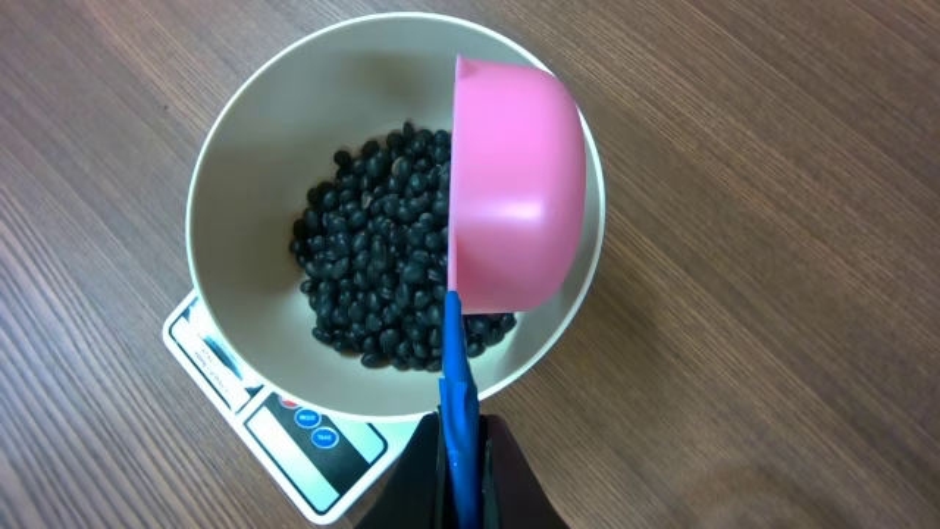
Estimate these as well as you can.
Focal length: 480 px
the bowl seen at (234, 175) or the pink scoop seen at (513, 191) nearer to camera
Of the bowl seen at (234, 175) and the pink scoop seen at (513, 191), the shallower in depth is the pink scoop.
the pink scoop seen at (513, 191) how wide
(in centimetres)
The physical width of the pink scoop seen at (513, 191) comes out to 3.7 cm.
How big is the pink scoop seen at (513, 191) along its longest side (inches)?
From one end to the other, the pink scoop seen at (513, 191) is roughly 2.8 in.
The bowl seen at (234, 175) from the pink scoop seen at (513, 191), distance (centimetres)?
The 3D distance between the bowl seen at (234, 175) and the pink scoop seen at (513, 191) comes to 14.6 cm.
